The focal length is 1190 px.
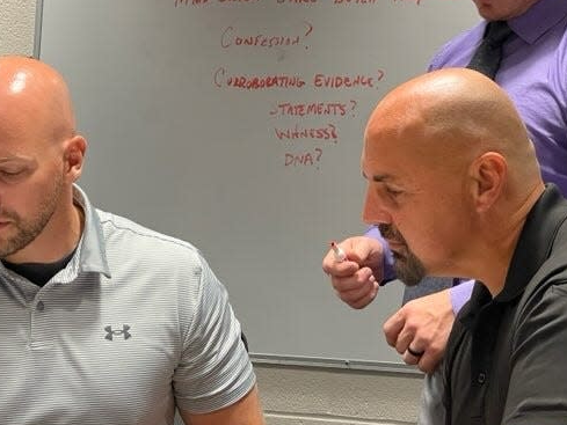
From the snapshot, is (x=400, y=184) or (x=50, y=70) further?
(x=50, y=70)

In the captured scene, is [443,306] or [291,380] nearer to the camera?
[443,306]

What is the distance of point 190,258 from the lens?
1909mm

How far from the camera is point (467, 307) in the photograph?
144 cm

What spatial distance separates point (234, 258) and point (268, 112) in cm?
38

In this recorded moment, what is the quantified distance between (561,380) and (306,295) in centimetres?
183

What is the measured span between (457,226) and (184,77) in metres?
1.85

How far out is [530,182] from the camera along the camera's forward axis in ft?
4.44

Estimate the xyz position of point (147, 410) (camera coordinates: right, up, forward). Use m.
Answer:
(-0.20, -0.30, 1.77)

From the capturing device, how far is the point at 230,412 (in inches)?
72.5

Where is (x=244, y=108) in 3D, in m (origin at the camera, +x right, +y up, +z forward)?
(-0.10, 0.27, 3.04)

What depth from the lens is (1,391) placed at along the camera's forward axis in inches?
68.2

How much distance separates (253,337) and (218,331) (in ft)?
3.79

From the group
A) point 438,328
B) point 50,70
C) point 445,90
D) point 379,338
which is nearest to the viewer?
point 445,90

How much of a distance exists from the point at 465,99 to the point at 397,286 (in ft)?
5.21

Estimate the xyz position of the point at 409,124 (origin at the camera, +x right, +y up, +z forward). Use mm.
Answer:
(141, 98, 1320)

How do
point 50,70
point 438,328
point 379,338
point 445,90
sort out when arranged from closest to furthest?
point 445,90, point 438,328, point 50,70, point 379,338

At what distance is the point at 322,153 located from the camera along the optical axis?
2.96 metres

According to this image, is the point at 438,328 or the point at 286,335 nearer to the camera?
the point at 438,328

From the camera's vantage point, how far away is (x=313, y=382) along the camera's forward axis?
296 cm

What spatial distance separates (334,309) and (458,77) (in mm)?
1658

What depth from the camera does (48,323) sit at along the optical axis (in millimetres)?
1775

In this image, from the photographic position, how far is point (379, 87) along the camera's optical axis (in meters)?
2.93
